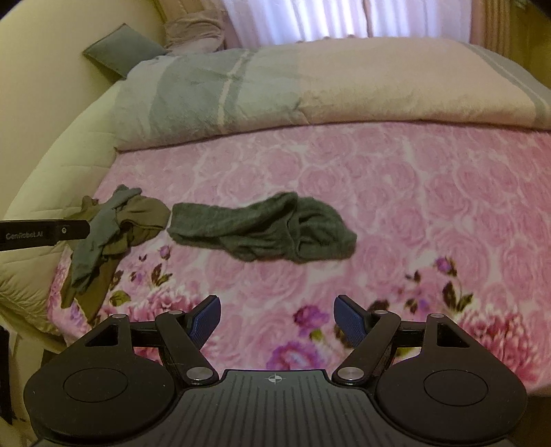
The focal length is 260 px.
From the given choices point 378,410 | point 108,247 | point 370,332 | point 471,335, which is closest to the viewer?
point 378,410

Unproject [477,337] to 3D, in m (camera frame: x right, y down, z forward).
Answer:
(0.328, 0.162, 0.303)

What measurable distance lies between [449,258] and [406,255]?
89 mm

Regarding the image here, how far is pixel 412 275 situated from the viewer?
400 mm

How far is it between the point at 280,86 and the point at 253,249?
54.1 cm

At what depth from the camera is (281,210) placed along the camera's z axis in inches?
18.64

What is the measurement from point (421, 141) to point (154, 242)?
73.7 centimetres

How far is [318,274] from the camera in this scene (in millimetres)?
441

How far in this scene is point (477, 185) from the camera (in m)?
0.466

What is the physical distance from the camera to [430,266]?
0.398m

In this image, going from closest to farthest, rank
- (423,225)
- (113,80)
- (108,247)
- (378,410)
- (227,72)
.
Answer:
(378,410), (423,225), (108,247), (227,72), (113,80)

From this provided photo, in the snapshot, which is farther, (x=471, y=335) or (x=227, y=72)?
(x=227, y=72)

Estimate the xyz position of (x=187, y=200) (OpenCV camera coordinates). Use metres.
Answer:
(-0.227, -0.097, 0.640)

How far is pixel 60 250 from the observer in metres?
0.708

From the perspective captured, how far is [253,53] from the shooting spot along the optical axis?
93.7 centimetres

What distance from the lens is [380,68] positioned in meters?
0.673

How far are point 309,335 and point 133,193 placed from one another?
63.3 centimetres

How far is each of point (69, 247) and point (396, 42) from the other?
1553mm

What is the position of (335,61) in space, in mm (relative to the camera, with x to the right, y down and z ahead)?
(214, -635, 752)

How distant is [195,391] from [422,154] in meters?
0.683

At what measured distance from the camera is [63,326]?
529mm

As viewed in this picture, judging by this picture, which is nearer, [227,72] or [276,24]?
[227,72]
